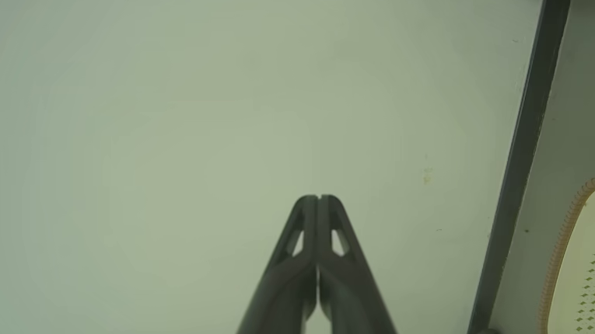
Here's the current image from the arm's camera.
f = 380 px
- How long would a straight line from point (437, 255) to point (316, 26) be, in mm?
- I'd say 533 millimeters.
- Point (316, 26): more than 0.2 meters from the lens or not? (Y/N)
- Y
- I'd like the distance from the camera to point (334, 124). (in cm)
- Looks like 65.9 centimeters.
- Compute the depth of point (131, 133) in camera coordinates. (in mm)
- About 635 millimeters from the camera.
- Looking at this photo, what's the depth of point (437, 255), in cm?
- I'd say 80.1 centimeters.
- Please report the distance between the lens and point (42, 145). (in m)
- Looks like 0.630 meters.
